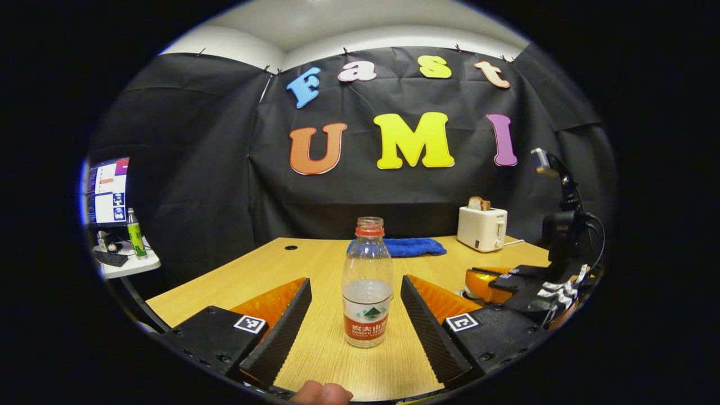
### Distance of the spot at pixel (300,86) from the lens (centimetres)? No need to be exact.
approx. 75 cm

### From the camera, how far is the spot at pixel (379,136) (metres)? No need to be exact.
approx. 0.69 m

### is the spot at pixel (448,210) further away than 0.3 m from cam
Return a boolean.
true

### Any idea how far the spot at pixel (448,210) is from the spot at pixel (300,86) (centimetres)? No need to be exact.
approx. 105 cm

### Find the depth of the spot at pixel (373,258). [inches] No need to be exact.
approx. 6 in

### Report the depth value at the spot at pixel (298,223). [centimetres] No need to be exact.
approx. 78 cm

